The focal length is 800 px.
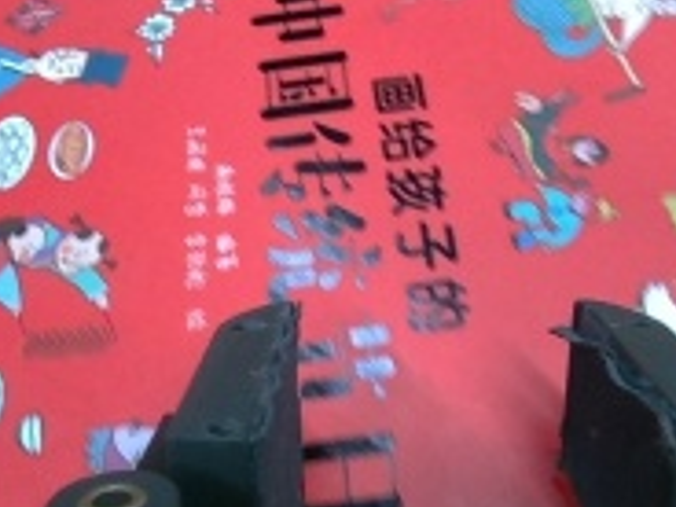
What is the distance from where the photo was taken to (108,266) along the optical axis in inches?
5.26

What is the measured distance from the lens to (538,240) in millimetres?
128

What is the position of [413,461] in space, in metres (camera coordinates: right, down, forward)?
(0.011, 0.029, 0.109)

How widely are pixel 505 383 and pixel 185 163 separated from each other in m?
0.07

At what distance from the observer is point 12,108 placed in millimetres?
157

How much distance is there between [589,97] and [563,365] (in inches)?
2.14

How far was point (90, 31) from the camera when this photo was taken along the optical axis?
0.550 feet

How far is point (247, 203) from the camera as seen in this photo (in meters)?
0.14

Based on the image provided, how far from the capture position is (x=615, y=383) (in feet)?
0.25

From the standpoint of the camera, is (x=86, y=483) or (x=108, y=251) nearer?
(x=86, y=483)

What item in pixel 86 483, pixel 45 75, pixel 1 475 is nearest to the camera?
pixel 86 483

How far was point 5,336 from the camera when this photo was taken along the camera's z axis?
0.420 feet

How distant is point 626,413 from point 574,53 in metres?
0.09

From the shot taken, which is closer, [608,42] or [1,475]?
[1,475]

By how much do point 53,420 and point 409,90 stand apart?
84 millimetres

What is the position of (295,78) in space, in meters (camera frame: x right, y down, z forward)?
(-0.008, -0.032, 0.154)

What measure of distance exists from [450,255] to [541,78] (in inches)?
1.67

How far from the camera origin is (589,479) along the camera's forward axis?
0.09 m

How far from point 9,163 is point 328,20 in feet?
0.22

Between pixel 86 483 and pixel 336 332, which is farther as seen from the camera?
pixel 336 332

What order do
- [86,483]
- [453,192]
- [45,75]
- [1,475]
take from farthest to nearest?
[45,75] > [453,192] > [1,475] > [86,483]

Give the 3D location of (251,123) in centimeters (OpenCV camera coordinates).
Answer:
(-1.5, -2.3, 14.9)

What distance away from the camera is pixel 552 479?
4.16 inches
